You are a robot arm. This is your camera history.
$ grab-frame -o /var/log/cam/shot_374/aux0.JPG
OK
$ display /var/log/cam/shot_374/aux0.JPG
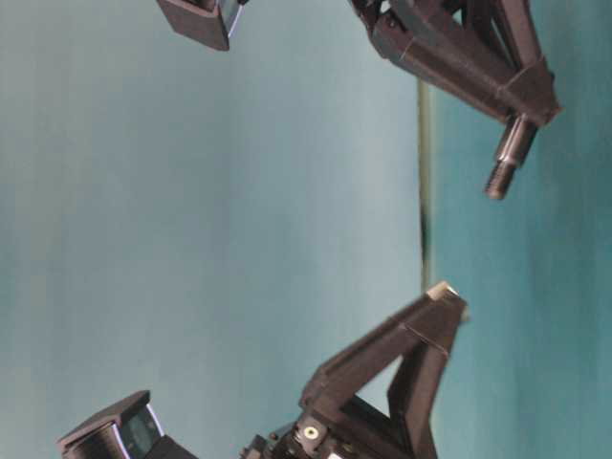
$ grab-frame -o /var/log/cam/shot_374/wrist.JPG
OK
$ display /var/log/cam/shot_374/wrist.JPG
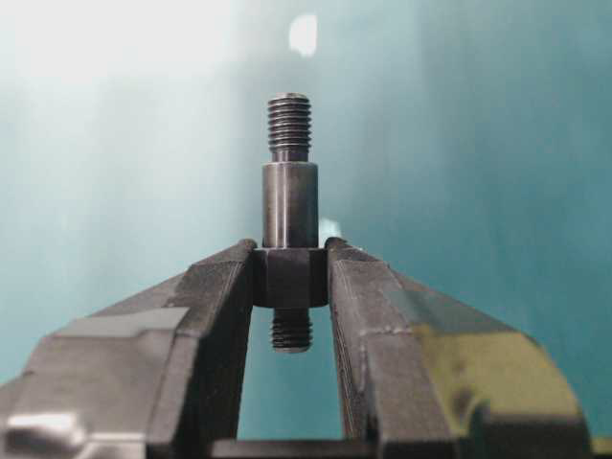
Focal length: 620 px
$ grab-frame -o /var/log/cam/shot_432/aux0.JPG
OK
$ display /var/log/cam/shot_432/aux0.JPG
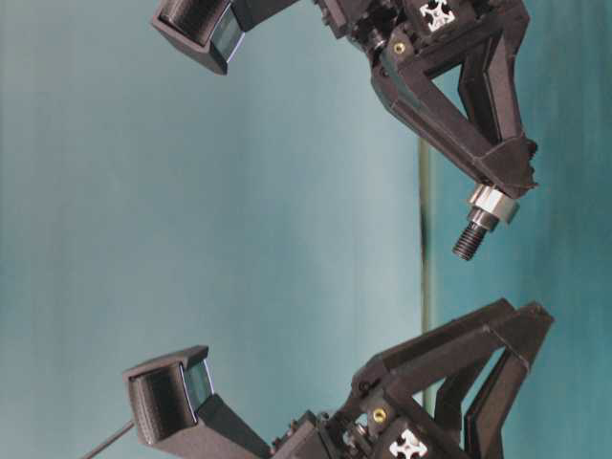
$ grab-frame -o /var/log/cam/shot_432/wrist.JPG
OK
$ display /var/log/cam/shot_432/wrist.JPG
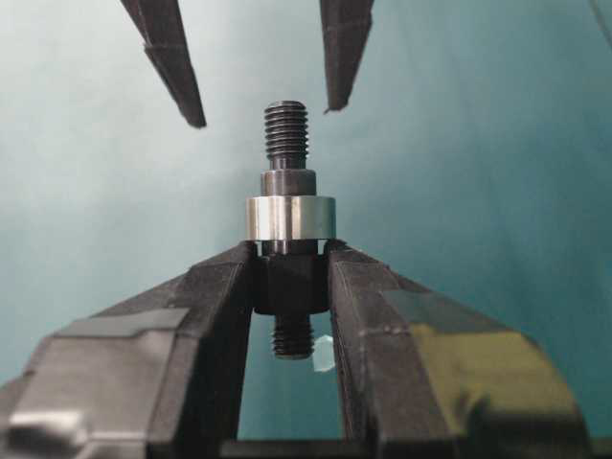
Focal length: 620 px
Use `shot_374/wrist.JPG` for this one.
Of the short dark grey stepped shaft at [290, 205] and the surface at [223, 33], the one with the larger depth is the surface at [223, 33].
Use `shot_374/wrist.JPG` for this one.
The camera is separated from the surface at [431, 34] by 26.6 cm.
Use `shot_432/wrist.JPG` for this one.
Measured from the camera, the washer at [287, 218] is 15.3 cm away.
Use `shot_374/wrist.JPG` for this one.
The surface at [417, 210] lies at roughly 23.5 cm from the camera.
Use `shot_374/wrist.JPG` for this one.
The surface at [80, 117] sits 26.4 cm from the camera.
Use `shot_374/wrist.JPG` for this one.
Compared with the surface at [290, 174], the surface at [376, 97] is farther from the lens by 10.2 cm.
